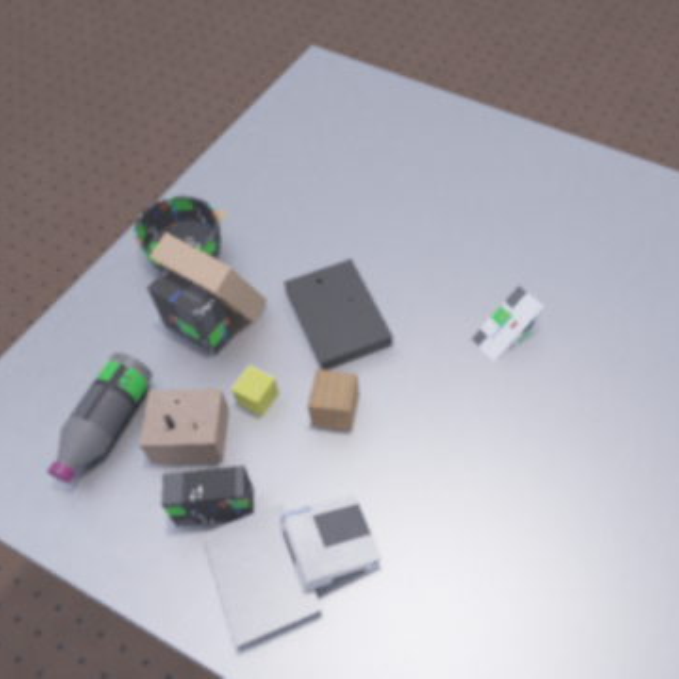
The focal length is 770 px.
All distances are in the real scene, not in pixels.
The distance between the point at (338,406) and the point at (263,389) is 4 inches.
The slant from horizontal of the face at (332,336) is 0°.
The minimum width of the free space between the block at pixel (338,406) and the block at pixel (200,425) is 4 inches.
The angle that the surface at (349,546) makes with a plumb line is 72°.
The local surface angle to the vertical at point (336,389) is 90°.
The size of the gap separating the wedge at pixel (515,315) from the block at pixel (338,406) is 7 inches.
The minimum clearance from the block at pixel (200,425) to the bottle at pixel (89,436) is 1 inch.
